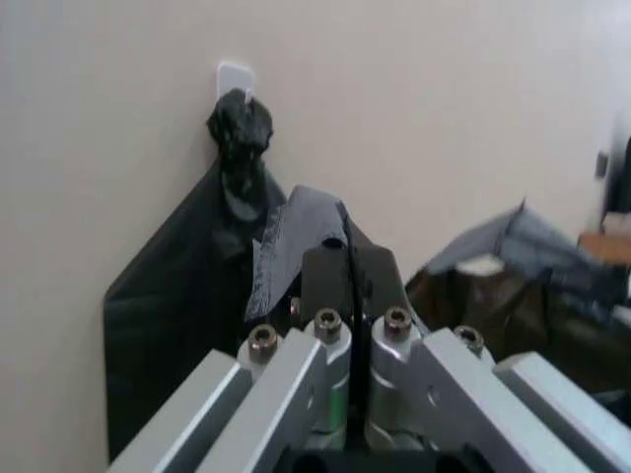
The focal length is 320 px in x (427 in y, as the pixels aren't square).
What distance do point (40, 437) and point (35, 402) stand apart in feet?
0.095

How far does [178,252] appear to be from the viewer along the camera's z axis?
0.362m

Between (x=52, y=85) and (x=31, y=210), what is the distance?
0.091 meters

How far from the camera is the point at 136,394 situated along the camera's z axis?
0.345 meters

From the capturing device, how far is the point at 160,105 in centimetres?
35.5

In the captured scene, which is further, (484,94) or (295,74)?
(484,94)

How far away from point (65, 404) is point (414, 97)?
0.645 metres

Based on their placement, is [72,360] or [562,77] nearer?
[72,360]

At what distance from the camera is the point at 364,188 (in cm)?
57.0

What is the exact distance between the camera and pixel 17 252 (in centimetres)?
29.5

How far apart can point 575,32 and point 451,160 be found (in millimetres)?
771

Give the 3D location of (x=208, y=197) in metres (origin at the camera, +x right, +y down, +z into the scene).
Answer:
(-0.126, -0.036, 0.379)

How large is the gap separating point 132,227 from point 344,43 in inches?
14.54

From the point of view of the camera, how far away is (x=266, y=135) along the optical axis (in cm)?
39.9

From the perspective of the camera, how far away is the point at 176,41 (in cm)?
35.9

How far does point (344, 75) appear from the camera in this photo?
513 mm

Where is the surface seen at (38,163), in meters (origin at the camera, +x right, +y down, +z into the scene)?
(-0.261, -0.053, 0.297)

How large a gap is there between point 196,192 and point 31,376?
0.695ft

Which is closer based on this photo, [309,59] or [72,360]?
[72,360]

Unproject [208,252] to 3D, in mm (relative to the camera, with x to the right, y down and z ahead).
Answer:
(-126, 13, 380)

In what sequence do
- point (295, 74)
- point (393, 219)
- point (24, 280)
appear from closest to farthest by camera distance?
point (24, 280), point (295, 74), point (393, 219)

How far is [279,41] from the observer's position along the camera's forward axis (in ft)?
1.432

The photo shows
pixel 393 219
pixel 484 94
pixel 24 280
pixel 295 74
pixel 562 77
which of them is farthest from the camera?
pixel 562 77
